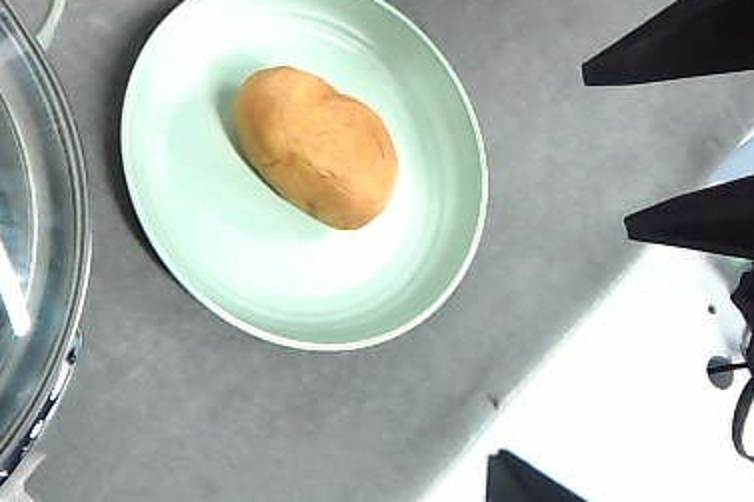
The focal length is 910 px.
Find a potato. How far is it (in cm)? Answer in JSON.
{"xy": [319, 143], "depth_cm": 44.1}
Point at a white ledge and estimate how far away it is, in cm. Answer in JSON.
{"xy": [581, 465], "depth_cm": 50.5}
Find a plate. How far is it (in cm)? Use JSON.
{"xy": [205, 211], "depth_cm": 46.5}
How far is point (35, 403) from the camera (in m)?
0.285
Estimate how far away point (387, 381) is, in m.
0.480
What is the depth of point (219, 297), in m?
0.447
